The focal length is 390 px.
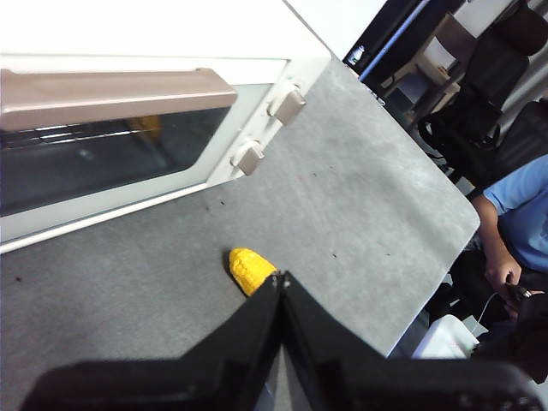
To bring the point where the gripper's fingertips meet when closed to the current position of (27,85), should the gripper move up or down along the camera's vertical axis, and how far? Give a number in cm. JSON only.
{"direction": "up", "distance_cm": 7.9}

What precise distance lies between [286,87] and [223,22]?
9.2 cm

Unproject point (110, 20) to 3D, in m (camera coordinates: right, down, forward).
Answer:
(-0.084, -0.092, 0.195)

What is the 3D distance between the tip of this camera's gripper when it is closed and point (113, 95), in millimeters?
126

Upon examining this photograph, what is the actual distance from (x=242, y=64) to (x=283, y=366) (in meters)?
0.275

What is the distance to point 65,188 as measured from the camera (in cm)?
26.7

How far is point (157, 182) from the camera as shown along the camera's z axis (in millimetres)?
349

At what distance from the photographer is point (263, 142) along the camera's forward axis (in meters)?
0.413

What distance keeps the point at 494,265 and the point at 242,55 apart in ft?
3.731

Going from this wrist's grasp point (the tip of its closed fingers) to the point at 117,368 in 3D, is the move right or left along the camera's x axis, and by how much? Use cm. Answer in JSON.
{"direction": "left", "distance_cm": 2.4}

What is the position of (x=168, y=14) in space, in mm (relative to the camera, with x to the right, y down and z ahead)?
(-66, -113, 230)

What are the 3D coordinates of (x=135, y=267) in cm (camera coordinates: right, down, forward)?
(-13.1, 5.6, 35.2)

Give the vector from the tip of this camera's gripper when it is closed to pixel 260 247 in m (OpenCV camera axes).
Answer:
(-0.024, 0.018, 0.327)

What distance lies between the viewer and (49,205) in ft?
0.887

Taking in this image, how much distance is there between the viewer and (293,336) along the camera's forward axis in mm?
97

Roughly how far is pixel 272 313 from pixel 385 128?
83.1 centimetres

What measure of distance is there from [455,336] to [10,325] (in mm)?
528

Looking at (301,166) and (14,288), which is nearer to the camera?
(14,288)

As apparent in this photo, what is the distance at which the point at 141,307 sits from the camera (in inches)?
13.13

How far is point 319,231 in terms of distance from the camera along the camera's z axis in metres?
0.526

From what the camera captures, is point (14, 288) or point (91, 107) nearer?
point (91, 107)

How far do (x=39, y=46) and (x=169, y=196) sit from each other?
228 mm

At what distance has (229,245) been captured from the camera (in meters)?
0.427

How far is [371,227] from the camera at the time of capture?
23.69 inches

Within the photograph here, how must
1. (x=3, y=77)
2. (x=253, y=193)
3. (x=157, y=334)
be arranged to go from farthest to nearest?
(x=253, y=193) > (x=157, y=334) > (x=3, y=77)

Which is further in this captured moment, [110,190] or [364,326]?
[364,326]

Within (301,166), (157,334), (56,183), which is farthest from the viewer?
(301,166)
